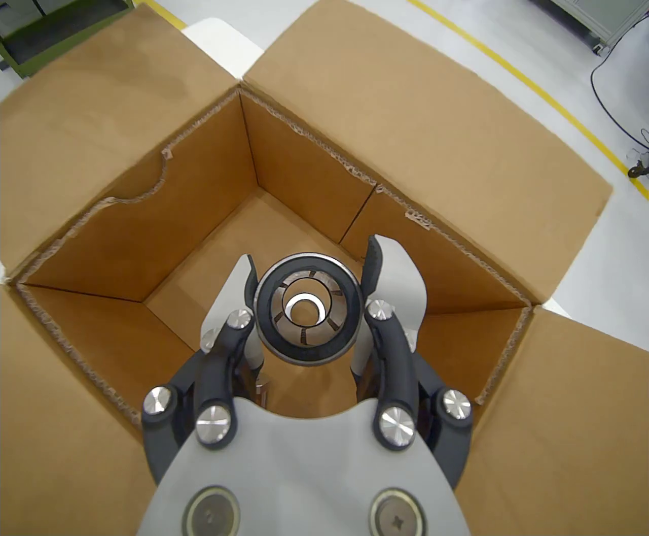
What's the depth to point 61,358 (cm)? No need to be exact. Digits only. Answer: 14
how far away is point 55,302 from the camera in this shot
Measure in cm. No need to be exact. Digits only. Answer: 17
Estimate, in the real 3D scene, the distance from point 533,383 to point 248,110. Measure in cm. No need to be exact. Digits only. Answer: 31
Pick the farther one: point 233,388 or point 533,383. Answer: point 533,383
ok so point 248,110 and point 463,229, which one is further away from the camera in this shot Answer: point 248,110
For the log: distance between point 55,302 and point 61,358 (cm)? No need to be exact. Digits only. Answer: 5
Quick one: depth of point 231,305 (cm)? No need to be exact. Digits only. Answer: 10
